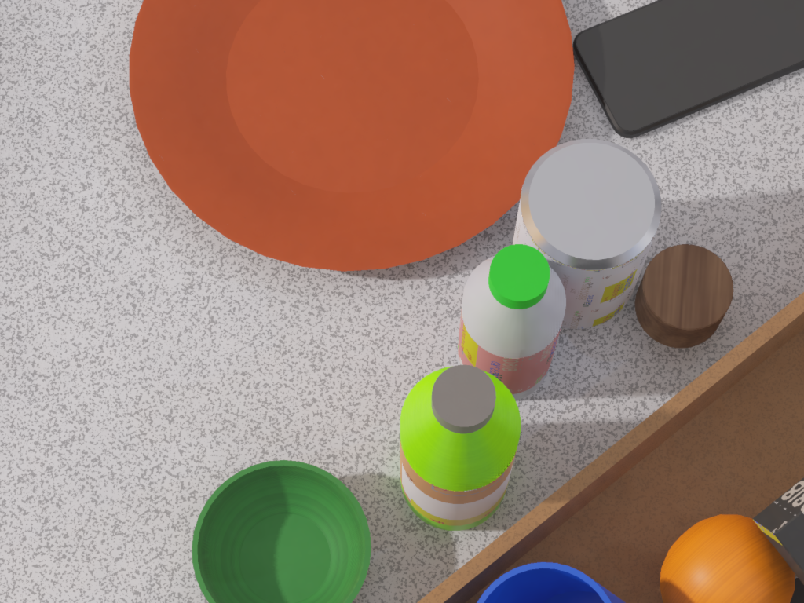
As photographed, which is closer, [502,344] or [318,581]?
[502,344]

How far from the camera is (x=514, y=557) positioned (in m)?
0.930

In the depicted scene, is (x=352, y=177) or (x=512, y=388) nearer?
(x=512, y=388)

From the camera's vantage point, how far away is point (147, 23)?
103.5cm

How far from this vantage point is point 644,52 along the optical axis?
1.043 metres

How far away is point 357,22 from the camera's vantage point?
1055 millimetres

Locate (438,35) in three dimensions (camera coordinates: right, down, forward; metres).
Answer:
(0.022, -0.162, 1.052)

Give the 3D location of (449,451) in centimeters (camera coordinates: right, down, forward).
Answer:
(2.3, 7.2, 82.9)

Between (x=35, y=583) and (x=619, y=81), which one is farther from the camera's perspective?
(x=619, y=81)

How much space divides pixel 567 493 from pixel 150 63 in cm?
36.4

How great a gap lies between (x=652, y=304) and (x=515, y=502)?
5.28 inches

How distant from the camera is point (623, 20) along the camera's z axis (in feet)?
3.446

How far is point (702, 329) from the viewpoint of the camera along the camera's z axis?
3.153 feet

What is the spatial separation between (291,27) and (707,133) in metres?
0.260

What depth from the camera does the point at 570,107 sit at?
104.1cm

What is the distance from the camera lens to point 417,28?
3.456 ft

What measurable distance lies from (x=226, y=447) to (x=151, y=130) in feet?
0.630

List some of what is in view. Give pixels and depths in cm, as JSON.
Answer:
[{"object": "bowl", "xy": [281, 538], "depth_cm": 95.4}]
